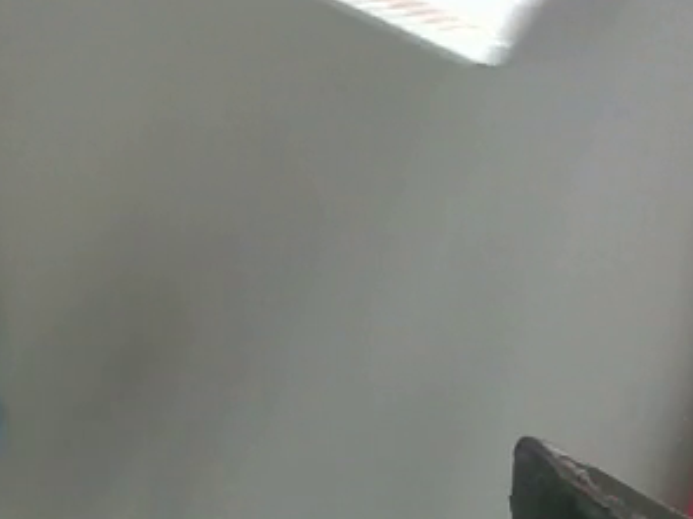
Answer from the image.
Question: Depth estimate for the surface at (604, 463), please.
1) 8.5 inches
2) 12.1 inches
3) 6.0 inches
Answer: 2

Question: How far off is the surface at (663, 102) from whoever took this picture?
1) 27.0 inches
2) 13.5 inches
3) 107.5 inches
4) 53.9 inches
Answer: 2

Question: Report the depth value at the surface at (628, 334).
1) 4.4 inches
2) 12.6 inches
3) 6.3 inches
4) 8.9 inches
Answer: 2

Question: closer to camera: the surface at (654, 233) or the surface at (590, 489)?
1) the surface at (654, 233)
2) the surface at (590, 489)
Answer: 2

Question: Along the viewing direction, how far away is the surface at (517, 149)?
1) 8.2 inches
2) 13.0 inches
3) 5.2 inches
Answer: 2

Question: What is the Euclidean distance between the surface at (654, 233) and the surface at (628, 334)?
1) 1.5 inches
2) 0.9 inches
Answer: 1

